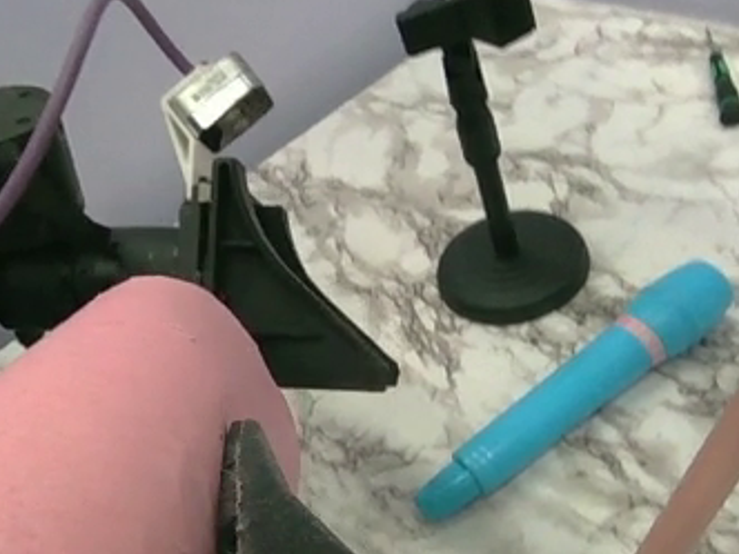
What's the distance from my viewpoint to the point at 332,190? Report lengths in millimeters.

812 millimetres

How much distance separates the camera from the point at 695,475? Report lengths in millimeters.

257 millimetres

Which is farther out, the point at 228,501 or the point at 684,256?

the point at 684,256

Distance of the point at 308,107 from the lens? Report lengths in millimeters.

942 millimetres

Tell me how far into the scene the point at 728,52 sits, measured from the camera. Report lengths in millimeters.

788 millimetres

